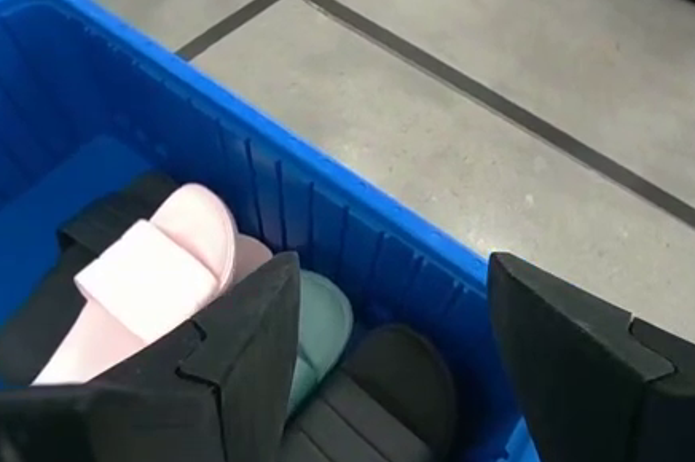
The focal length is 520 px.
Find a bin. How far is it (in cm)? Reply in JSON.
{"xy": [26, 105], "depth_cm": 55.2}
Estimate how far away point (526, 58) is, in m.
1.981
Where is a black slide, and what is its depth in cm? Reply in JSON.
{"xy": [372, 427], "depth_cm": 34.3}
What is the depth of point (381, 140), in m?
1.723
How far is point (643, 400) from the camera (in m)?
0.061
